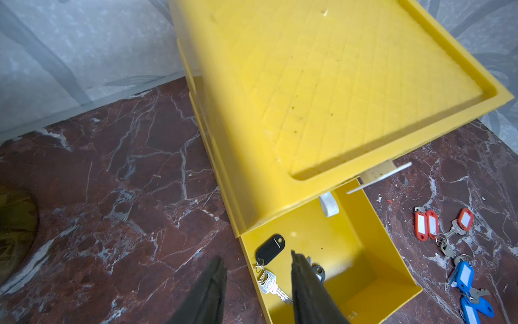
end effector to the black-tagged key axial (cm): 12
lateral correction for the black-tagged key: right
